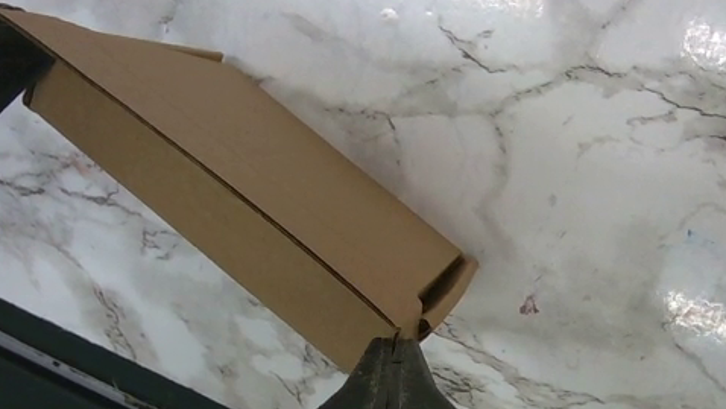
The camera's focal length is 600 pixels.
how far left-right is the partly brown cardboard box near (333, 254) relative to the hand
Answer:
1.7cm to the left
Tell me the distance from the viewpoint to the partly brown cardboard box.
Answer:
16.2cm
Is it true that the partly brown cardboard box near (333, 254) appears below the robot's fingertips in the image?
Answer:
no
